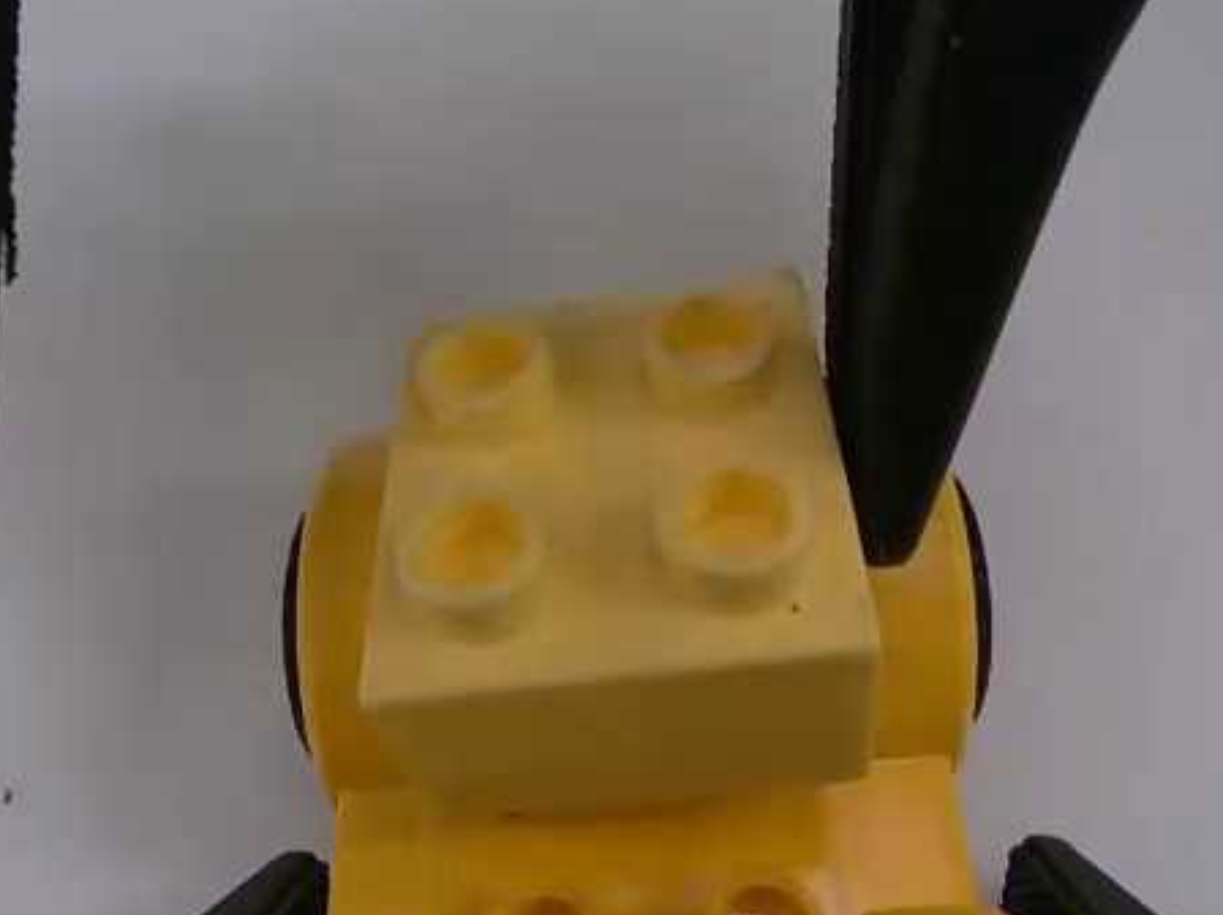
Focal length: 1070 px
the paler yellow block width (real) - 31 mm
